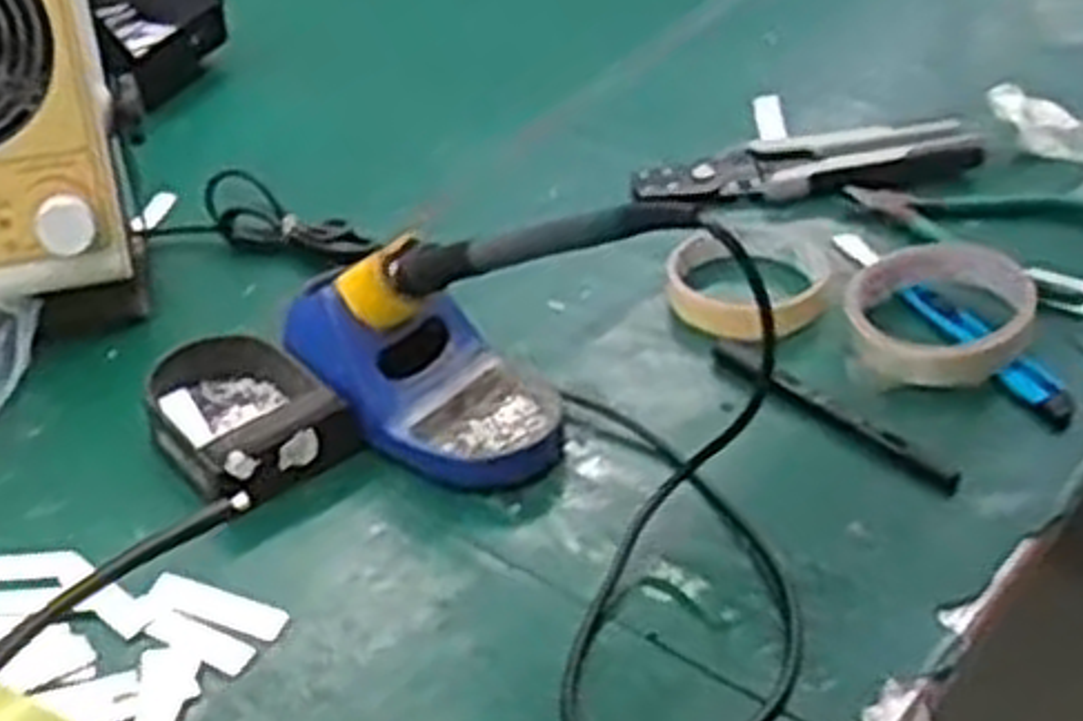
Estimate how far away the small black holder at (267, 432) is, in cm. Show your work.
Endpoints: (162, 455), (318, 378)
True span ≈ 8.4 cm
Span in the image = sqrt((318 - 162)^2 + (455 - 378)^2) = 174 px
Focal length ≈ 1450 px
Depth = focal length * true span / span in the image = 1450 * 8.4 / 174 = 70.0 cm
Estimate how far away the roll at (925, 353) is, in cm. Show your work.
Endpoints: (842, 309), (1038, 309)
True span ≈ 9.7 cm
Span in the image = 1038 - 842 = 196 px
Depth = focal length * true span / span in the image = 1450 * 9.7 / 196 = 71.8 cm
